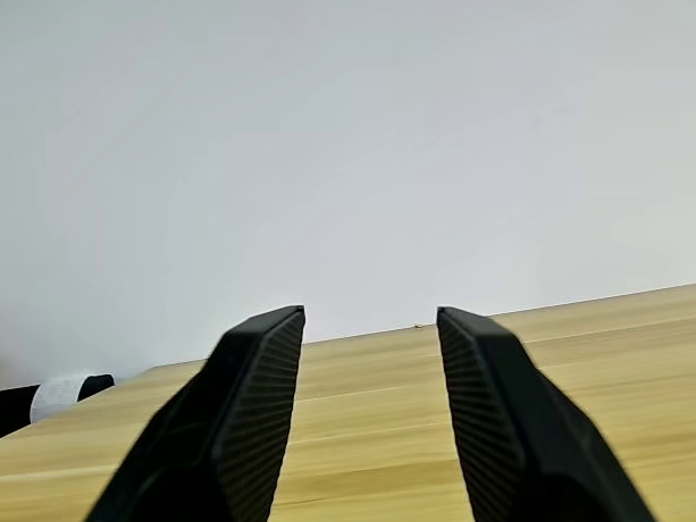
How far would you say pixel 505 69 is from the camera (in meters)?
0.58

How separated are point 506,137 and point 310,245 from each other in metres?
0.39

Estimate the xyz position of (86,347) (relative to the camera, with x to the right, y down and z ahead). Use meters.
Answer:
(-0.559, 0.187, 0.745)

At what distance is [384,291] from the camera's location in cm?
65.7

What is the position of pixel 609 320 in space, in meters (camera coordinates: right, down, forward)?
(0.406, 0.093, 0.518)

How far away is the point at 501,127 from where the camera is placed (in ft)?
1.96

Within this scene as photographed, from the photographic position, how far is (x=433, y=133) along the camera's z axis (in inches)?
23.92

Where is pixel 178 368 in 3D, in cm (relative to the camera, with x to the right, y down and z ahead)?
(-34.2, 21.8, 69.6)

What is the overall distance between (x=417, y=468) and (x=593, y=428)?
0.26m

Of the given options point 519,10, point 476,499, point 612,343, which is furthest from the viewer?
point 519,10

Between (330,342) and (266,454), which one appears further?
(330,342)

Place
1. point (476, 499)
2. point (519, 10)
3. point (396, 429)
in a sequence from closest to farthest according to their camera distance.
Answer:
point (476, 499), point (396, 429), point (519, 10)

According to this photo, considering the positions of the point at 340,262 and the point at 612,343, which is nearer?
the point at 612,343

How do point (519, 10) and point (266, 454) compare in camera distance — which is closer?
point (266, 454)

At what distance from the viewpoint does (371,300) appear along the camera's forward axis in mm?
662

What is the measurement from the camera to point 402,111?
0.61 meters

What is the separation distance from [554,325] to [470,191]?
0.870ft

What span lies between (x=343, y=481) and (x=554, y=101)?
0.65 m

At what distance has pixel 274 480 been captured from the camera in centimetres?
7.5

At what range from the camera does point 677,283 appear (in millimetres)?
605

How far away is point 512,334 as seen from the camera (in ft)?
0.24

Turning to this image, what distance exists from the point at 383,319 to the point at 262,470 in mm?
610

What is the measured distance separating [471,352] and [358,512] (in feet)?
0.75
